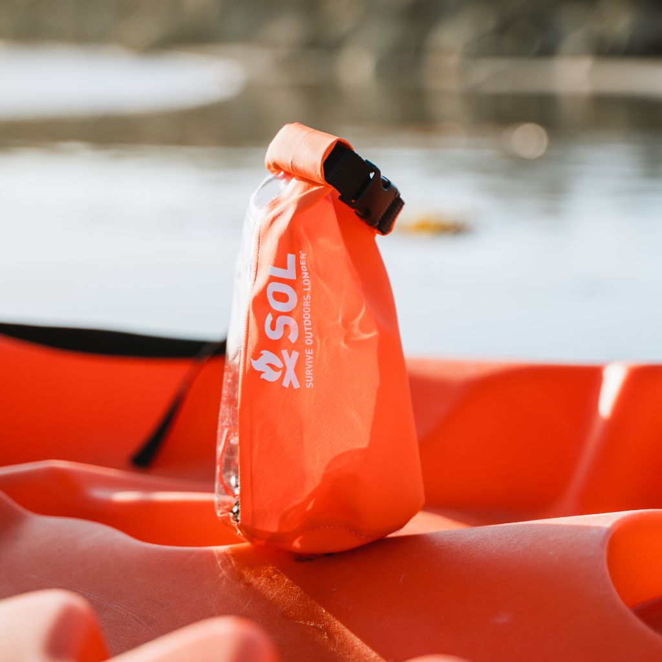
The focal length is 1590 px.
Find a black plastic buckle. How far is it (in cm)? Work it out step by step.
Pixel: (375, 201)
Opposite edges: (373, 163), (376, 229)
Apparent span = √((376 - 373)² + (229 - 163)²) = 66 px
Real span ≈ 3.5 cm
Depth = focal length × real span / apparent span = 1590 × 3.5 / 66 = 84.3 cm
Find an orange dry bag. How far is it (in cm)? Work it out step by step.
Pixel: (315, 359)
Opposite edges: (312, 130), (315, 551)
Apparent span = √((315 - 312)² + (551 - 130)²) = 421 px
Real span ≈ 22.1 cm
Depth = focal length × real span / apparent span = 1590 × 22.1 / 421 = 83.5 cm
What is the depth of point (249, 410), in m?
0.838
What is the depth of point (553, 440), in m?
1.112
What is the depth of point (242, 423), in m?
0.842
